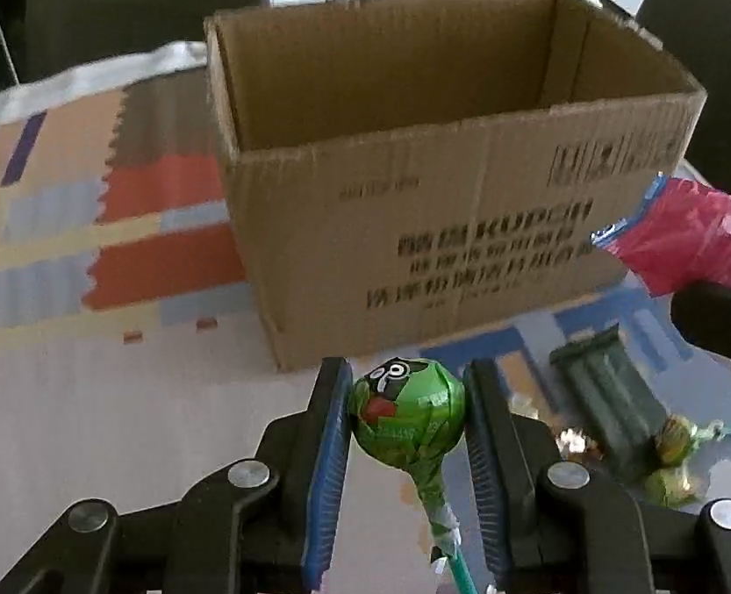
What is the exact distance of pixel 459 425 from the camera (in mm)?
108

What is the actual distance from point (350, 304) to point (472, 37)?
191 mm

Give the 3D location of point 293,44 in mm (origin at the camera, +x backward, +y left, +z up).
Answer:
(-289, 44, 146)

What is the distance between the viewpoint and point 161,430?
0.280 m

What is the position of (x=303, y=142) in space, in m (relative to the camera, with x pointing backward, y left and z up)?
(-0.344, 0.042, 0.101)

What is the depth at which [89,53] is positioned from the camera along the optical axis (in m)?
0.632

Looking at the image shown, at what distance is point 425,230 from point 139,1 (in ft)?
2.094

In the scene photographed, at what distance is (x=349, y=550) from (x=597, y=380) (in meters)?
0.158

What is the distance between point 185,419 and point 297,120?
19.5 cm

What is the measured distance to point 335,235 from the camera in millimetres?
221

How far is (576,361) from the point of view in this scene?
283 millimetres

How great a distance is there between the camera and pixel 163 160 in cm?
43.1

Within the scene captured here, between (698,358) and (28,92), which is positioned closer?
(698,358)

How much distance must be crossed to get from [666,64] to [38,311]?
425mm

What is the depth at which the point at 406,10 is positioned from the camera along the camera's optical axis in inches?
11.35

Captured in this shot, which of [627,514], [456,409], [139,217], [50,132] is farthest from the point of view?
[50,132]

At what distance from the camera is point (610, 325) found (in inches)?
12.21

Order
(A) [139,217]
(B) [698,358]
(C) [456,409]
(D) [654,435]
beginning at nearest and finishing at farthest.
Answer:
(C) [456,409]
(D) [654,435]
(B) [698,358]
(A) [139,217]

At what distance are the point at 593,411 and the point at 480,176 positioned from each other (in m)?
0.142

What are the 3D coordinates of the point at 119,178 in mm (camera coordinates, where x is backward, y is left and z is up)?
(-418, 211, 95)

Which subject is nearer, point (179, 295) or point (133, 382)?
point (133, 382)

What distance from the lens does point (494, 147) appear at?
0.204 meters

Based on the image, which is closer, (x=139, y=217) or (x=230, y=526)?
(x=230, y=526)
